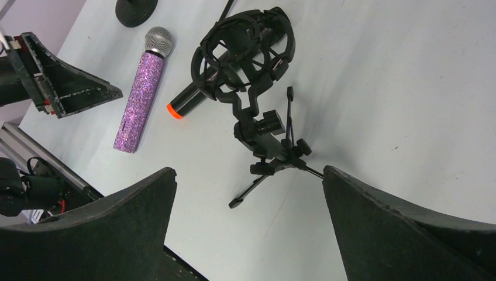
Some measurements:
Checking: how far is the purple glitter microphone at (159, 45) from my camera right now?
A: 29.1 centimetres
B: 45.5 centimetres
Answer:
B
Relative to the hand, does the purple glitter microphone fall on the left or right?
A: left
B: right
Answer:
A
